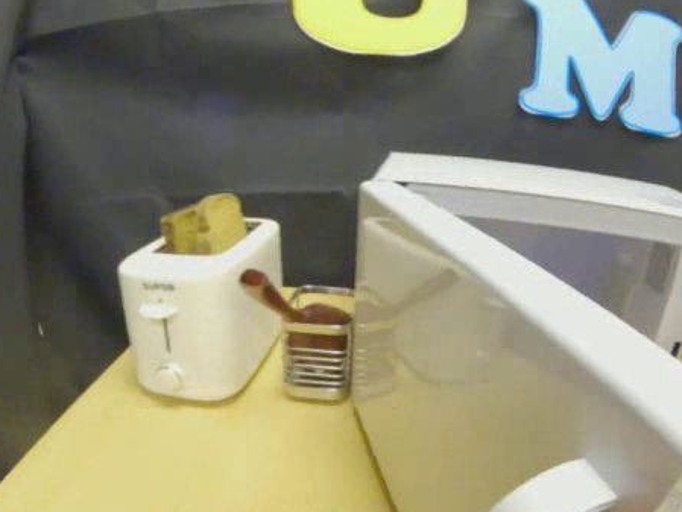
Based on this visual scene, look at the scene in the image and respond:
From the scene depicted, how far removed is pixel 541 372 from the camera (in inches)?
6.41

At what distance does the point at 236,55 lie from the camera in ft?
2.542

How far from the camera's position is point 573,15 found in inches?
30.08

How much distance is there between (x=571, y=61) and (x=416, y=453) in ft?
2.850

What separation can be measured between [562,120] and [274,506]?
86.9cm

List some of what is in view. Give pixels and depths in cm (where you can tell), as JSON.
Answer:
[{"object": "small wire basket", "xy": [319, 339]}, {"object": "open door", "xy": [503, 414], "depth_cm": 18.8}, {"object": "toaster", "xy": [199, 304], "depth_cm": 46.5}]

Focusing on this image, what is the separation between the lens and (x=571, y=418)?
14.3cm

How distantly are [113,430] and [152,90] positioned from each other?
25.44 inches

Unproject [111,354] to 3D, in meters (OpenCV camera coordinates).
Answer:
(-0.482, 0.219, 0.916)

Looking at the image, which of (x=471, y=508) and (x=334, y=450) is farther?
(x=334, y=450)

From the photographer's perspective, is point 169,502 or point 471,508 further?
point 169,502

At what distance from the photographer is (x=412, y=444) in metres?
0.299

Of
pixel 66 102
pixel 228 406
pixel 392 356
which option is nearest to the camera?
pixel 392 356

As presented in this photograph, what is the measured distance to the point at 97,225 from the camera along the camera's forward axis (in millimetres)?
839

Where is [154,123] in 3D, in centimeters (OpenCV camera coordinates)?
(-32.8, -27.8, 79.6)

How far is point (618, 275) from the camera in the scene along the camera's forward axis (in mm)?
522

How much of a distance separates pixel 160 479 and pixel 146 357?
0.520 ft

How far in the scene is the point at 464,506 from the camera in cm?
21.3
